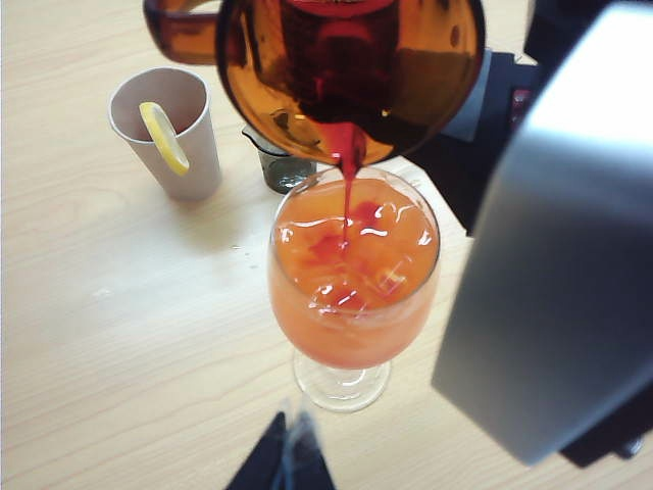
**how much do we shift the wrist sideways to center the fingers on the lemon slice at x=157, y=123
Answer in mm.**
Left 108mm

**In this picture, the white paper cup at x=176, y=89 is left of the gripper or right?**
Left

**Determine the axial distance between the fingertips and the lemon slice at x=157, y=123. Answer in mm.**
237mm

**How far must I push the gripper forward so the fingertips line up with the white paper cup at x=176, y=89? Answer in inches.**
12.6in

